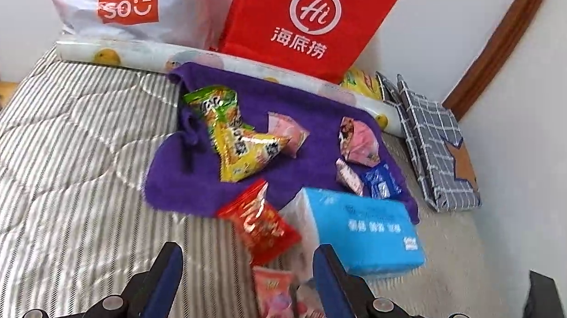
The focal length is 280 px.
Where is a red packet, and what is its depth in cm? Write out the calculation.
Location: (261, 223)
Edge pixels: (239, 195), (280, 254)
Size in the image = √((280 - 239)² + (254 - 195)²) = 72 px
Physical size ≈ 6.8 cm
Depth = focal length · physical size / size in the image = 280 · 6.8 / 72 = 26.4 cm
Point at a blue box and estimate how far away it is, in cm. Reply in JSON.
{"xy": [362, 230], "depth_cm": 25.6}
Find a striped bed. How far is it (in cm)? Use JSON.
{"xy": [50, 186], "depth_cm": 22.8}
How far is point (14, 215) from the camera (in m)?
0.196
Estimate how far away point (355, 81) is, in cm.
53.1
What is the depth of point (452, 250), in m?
0.397
